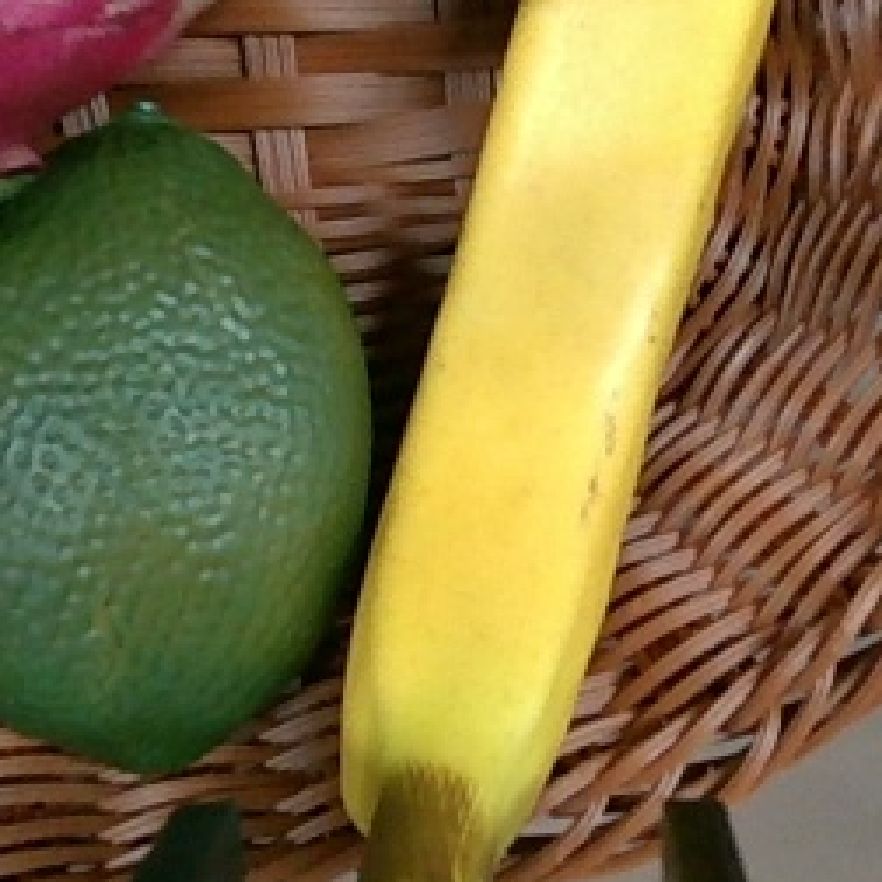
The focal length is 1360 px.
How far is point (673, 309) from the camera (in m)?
0.19
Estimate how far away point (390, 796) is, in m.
0.17
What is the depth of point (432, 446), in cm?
18.8
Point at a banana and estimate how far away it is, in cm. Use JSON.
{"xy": [645, 15], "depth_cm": 18.3}
